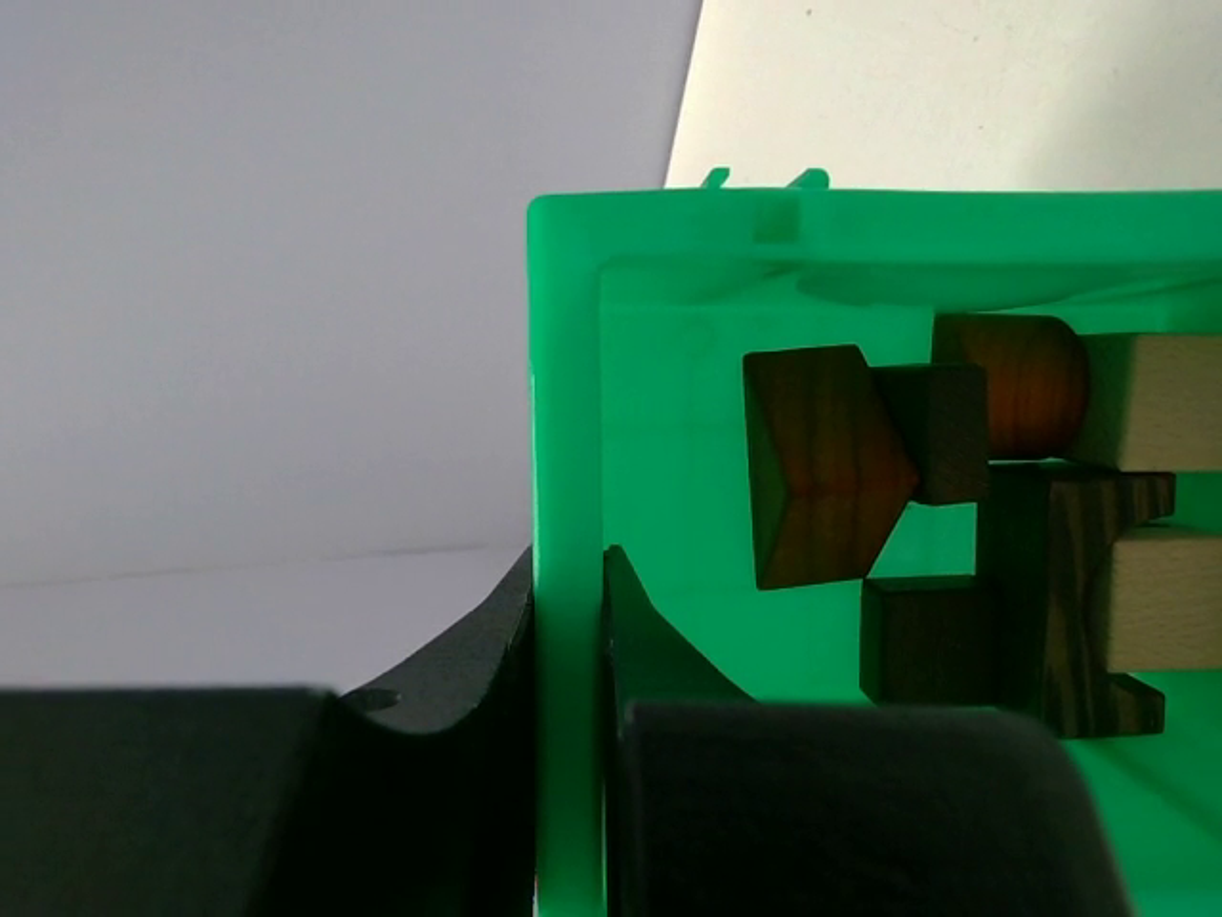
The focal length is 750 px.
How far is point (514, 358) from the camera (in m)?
0.63
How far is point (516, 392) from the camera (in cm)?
65.4
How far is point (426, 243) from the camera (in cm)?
54.3
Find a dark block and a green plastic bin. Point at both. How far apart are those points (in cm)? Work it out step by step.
Dark block: pixel (936, 402), depth ≈ 15.5 cm
Green plastic bin: pixel (617, 469), depth ≈ 18.9 cm
Offset in the image plane ≈ 6.8 cm
Depth offset = 18.9 − 15.5 = 3.4 cm
Straight-line distance = √(offset in the image plane² + depth offset²) = √(6.8² + 3.4²) = 7.6 cm
